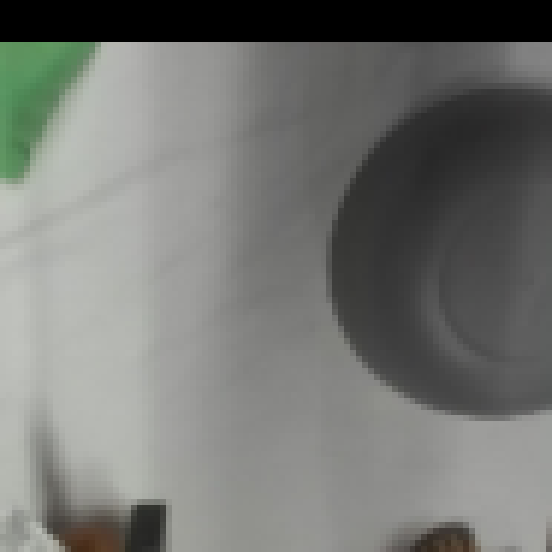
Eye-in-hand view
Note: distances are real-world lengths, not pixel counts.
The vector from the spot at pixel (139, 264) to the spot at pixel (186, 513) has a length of 16 centimeters.
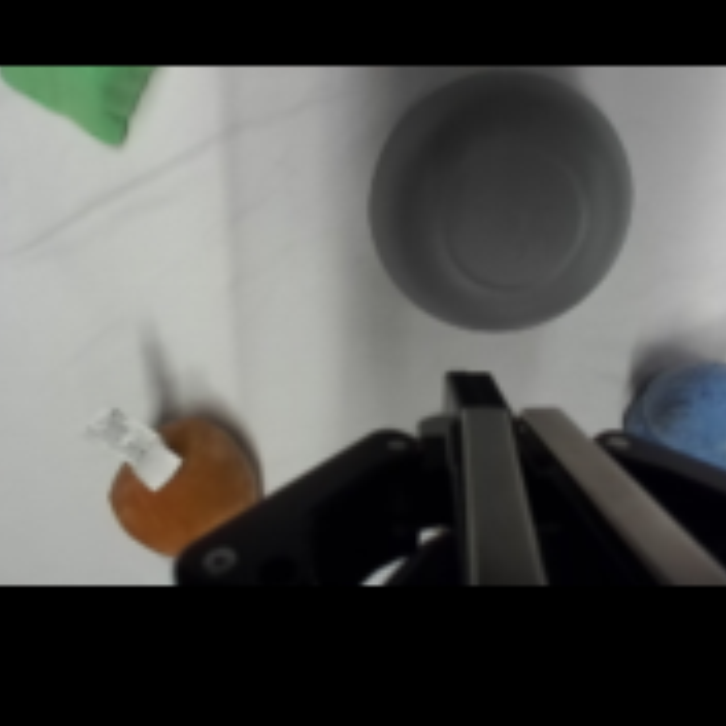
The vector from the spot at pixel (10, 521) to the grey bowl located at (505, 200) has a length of 50 centimeters.
